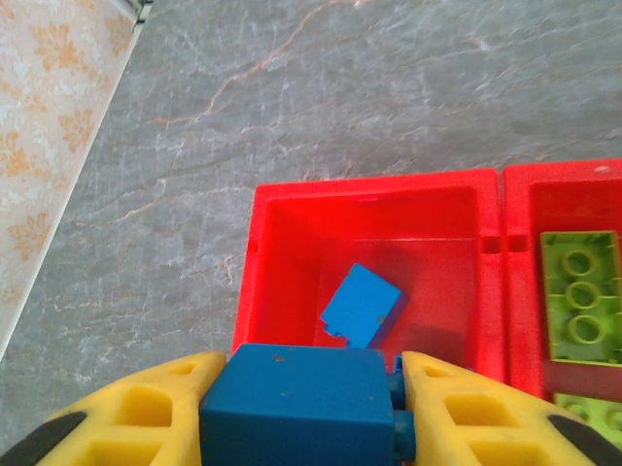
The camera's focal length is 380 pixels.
Out of the blue lego at pixel (296, 408) and the lime green brick at pixel (581, 286), the one further from the camera is the lime green brick.
Depth comparison of the spot at pixel (283, 105) and the spot at pixel (568, 152): the farther is the spot at pixel (283, 105).
The camera sees the spot at pixel (531, 407) at a depth of 6.5 centimetres.
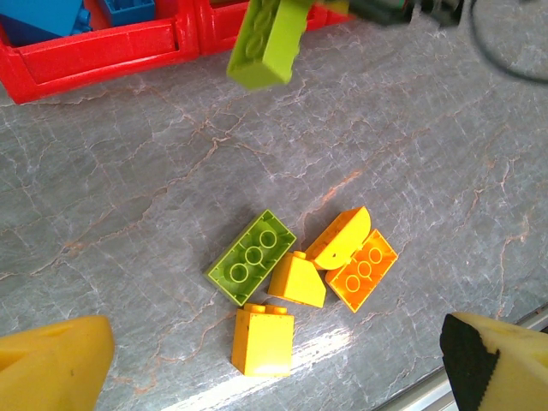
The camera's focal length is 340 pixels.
Out of the orange flat brick at pixel (361, 270) and the red tray at pixel (95, 51), the one further from the camera is the orange flat brick.
The camera sees the loose lime brick at pixel (250, 258) at a depth of 24.5 centimetres.
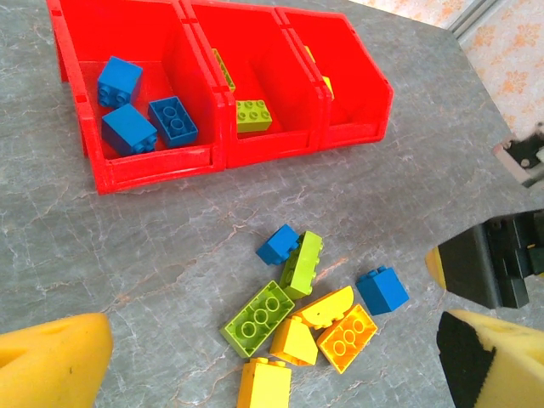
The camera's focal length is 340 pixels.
Out of the red containers at pixel (153, 166) and the spot at pixel (314, 13), the one further from the camera is the spot at pixel (314, 13).
The camera sees the spot at pixel (140, 232) at a depth of 30.5 centimetres.
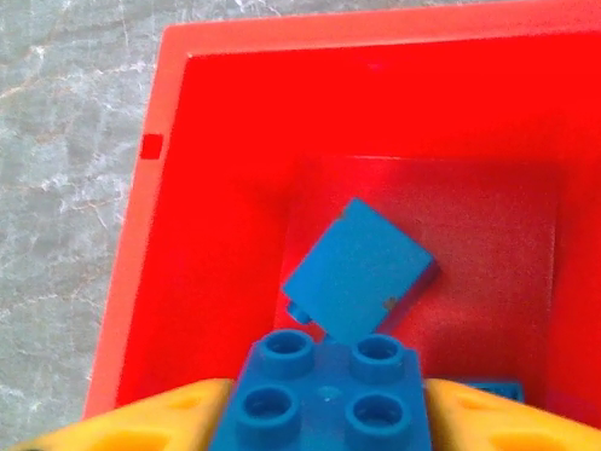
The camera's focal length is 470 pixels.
Out of the blue four-stud brick at pixel (327, 404) and the red bin at pixel (227, 96), the one further from the camera is the red bin.
The camera sees the containers at pixel (149, 241) at a depth of 12.1 centimetres.
